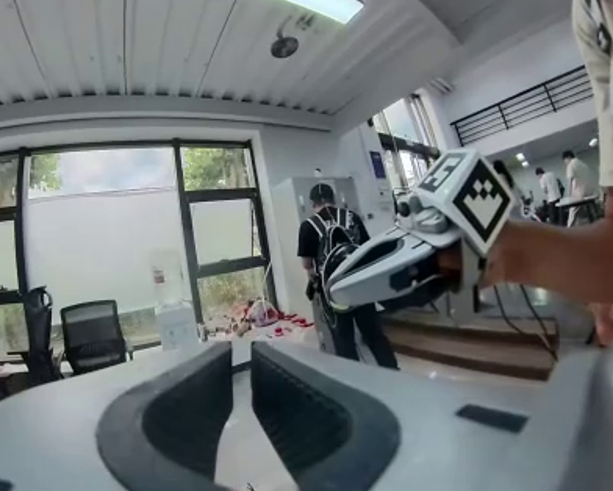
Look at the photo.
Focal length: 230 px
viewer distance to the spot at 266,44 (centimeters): 158
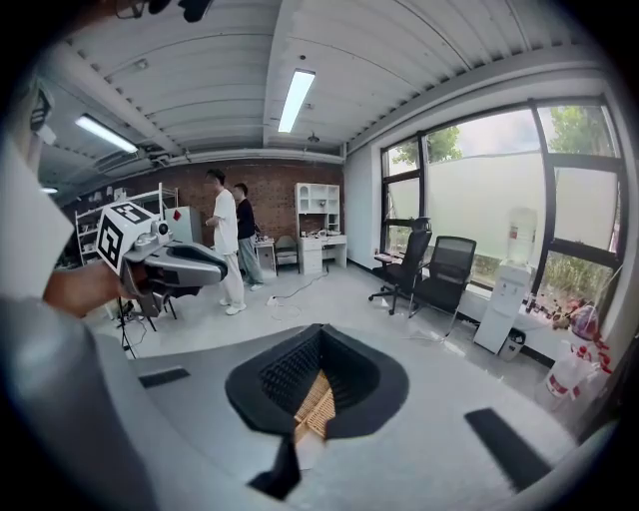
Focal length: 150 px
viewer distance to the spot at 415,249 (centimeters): 155
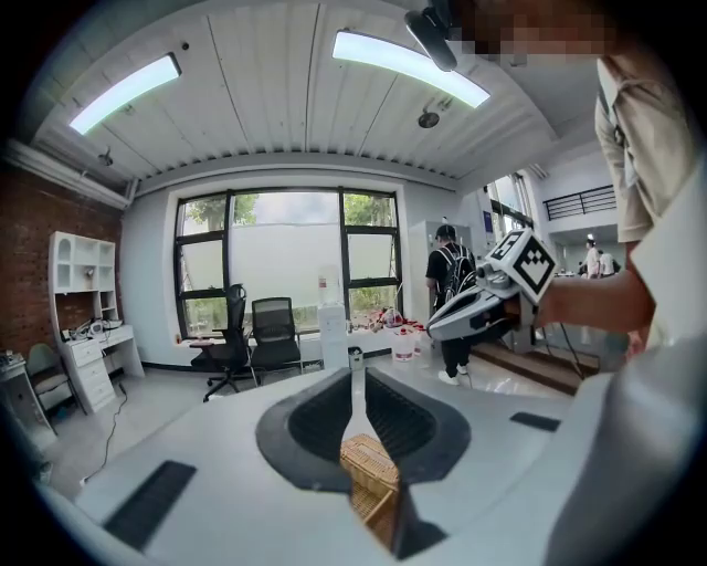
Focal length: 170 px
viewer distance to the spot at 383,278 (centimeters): 265
